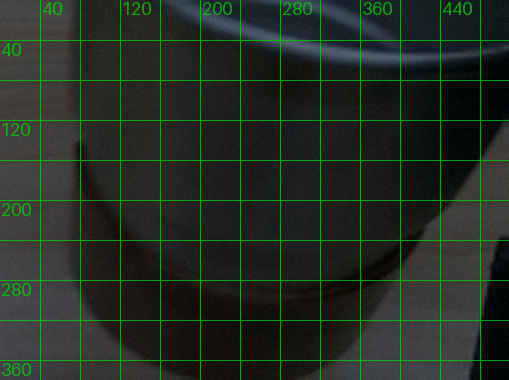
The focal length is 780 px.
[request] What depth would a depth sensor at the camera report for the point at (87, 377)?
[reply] 149 mm
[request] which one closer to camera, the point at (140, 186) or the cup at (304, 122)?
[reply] the cup at (304, 122)
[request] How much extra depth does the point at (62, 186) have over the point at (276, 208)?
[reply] 67 mm
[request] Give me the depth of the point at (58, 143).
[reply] 190 mm
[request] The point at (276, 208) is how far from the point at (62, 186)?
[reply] 83 mm
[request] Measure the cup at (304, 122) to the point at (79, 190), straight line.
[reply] 58 mm
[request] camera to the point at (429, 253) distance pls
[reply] 189 mm
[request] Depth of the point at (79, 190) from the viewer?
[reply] 143 mm
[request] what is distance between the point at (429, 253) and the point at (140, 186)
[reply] 89 mm
